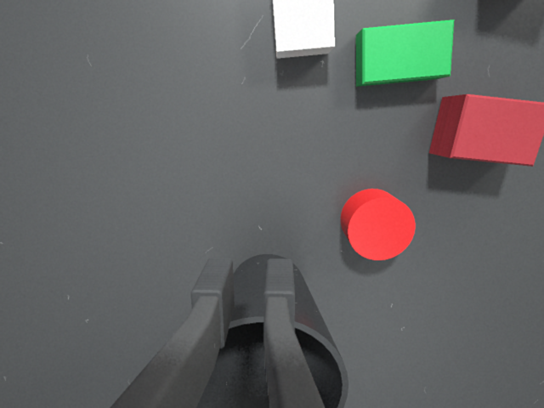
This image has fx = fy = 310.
[request] Range to the cylinder @ 377,224? In cm, please. Answer in JSON.
[reply] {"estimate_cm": 19.8}
[request] From the camera, how far is the cup @ 246,346? In cm, please. Answer in JSON.
[reply] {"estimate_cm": 21.4}
[request] From the camera's point of view, which is nearer: the block @ 303,27 or the surface at 247,227? Answer in JSON.
[reply] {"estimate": "block @ 303,27"}
[request] The surface at 441,139 — depth? In cm, please. Answer in JSON.
[reply] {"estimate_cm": 19.5}
[request] Between the block @ 303,27 and the cup @ 246,346, how far is it? In cm, please. Answer in JSON.
[reply] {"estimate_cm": 20.4}
[request] i need the depth for the surface at 395,177
In cm, please. Answer in JSON.
[reply] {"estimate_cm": 21.4}
[request] i need the depth for the surface at 234,371
In cm, please. Answer in JSON.
[reply] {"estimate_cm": 19.2}
